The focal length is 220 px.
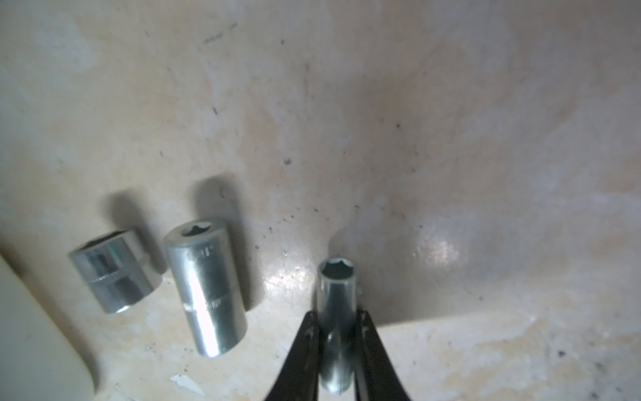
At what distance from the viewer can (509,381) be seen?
0.096m

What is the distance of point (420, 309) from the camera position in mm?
91

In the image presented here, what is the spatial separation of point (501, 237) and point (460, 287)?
22 mm

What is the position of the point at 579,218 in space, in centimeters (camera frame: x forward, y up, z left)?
(7.3, -0.7, -8.2)

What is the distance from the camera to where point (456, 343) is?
9.3cm

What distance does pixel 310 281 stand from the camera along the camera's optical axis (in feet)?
0.304

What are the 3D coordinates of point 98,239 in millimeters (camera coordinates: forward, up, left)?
(88, -16, 91)

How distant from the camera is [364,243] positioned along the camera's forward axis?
8.5 centimetres

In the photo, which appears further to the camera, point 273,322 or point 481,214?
point 273,322

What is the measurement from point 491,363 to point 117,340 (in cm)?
18.3

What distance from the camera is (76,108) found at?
0.082m

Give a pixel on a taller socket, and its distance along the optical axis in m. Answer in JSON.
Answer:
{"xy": [204, 288], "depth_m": 0.077}

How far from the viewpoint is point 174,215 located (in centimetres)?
9.1

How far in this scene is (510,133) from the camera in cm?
6.8

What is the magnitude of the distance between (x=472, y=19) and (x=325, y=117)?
0.047 meters

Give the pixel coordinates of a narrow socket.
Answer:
[335,288]

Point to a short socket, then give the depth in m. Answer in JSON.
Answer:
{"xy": [116, 271], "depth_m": 0.082}

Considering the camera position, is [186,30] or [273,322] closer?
[186,30]

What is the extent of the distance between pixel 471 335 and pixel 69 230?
178 millimetres

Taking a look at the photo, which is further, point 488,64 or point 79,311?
point 79,311
